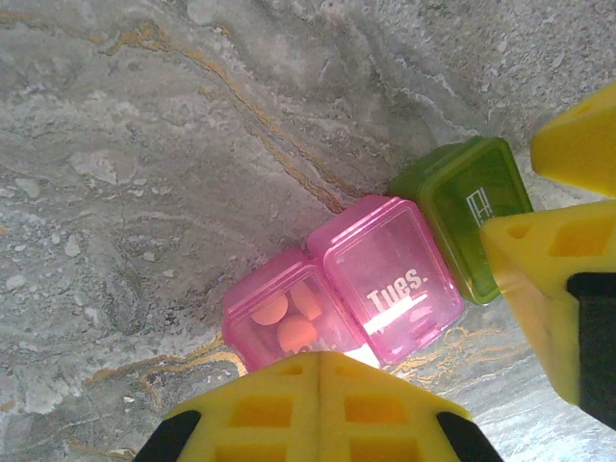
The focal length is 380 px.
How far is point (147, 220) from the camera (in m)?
0.099
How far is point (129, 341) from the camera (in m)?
0.103
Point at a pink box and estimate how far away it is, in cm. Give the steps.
Position in the image: (372, 297)
Opposite edges: (248, 370), (434, 245)
Apparent span = sqrt((434 - 248)^2 + (370 - 245)^2) = 224 px
Physical span ≈ 5.6 cm
Depth = focal length * physical span / apparent span = 380 * 5.6 / 224 = 9.5 cm
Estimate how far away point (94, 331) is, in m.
0.101
